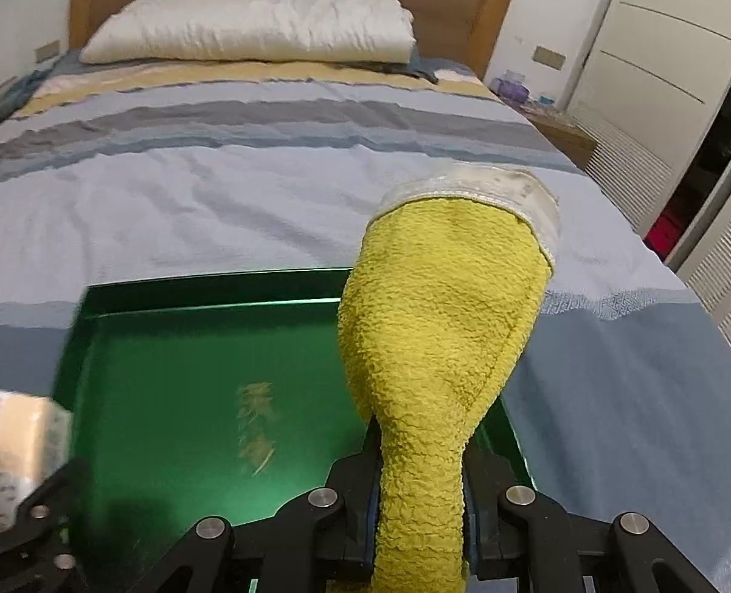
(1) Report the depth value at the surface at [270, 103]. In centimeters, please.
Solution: 75.4cm
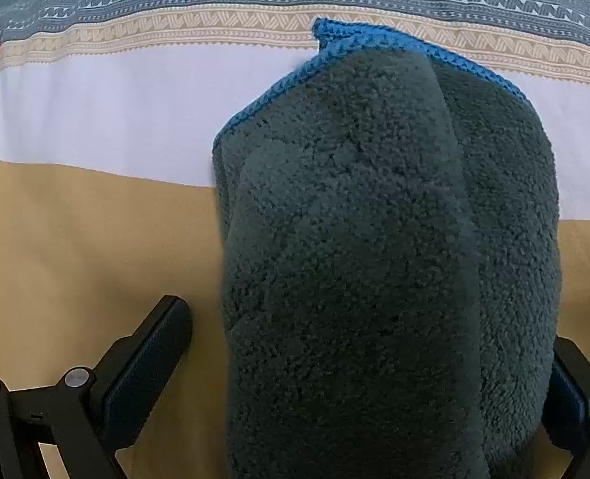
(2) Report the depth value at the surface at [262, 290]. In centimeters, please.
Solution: 6.9cm
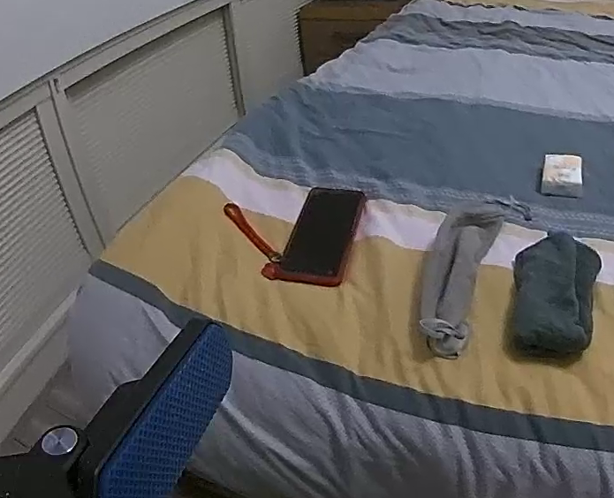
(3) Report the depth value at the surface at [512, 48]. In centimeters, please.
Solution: 109.6cm
